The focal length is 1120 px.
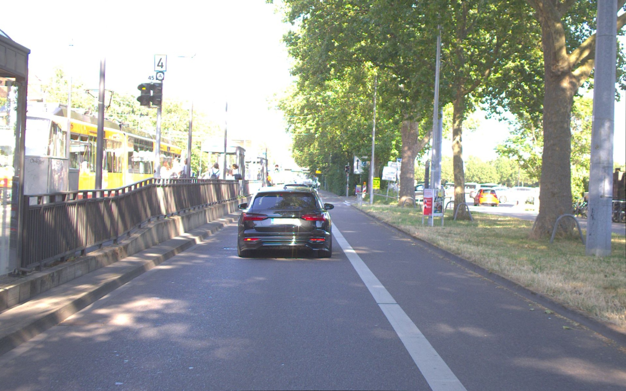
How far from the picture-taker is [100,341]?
10397mm

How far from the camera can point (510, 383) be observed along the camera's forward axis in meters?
8.44

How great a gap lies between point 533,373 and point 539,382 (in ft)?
1.34

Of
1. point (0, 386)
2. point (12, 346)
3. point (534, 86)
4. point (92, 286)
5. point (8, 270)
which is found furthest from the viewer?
point (534, 86)

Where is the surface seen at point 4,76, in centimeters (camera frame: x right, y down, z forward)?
(-312, -116, 1137)

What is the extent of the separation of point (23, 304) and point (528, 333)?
5237 mm

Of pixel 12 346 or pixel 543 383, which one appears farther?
pixel 12 346

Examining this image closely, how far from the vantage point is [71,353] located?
31.5 ft

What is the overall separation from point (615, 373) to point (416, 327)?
2814 millimetres

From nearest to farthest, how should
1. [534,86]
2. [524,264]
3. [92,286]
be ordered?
1. [92,286]
2. [524,264]
3. [534,86]

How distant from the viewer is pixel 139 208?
20.7 metres

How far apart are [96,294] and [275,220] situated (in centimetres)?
722

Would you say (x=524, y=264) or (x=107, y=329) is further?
(x=524, y=264)

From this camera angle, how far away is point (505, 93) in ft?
150

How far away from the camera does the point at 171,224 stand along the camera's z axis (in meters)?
24.6

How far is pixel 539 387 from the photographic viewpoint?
8.29 meters

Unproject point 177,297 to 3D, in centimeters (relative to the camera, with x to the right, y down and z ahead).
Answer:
(-169, 134, 1411)

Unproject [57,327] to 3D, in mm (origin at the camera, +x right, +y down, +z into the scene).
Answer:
(-2543, 1360, 11194)

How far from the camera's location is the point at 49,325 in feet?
36.3

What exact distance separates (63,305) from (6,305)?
856 millimetres

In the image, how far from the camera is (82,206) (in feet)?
51.3

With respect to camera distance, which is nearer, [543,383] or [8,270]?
[543,383]

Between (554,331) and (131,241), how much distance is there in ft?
32.5
